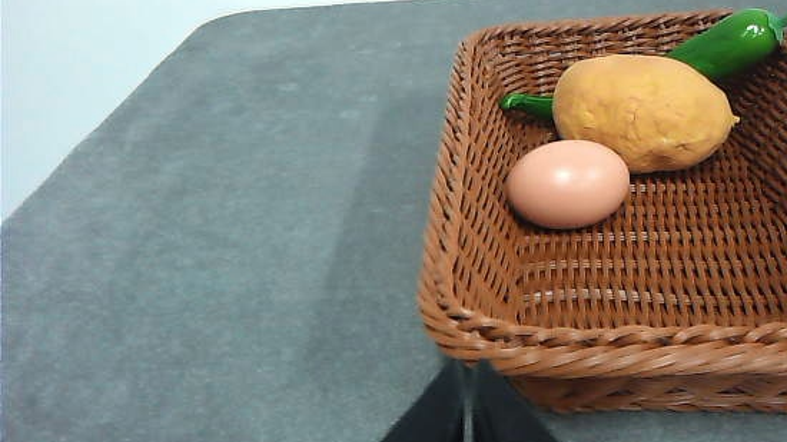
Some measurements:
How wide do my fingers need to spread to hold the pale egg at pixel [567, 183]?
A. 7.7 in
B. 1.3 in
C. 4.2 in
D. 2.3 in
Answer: D. 2.3 in
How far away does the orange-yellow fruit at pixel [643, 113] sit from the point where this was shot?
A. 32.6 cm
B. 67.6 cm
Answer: A. 32.6 cm
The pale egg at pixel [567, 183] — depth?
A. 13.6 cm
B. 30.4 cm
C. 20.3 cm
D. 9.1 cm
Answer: B. 30.4 cm
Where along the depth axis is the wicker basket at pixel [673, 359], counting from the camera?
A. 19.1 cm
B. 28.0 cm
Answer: A. 19.1 cm
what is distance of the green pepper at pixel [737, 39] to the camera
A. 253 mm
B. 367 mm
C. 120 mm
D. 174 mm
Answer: B. 367 mm
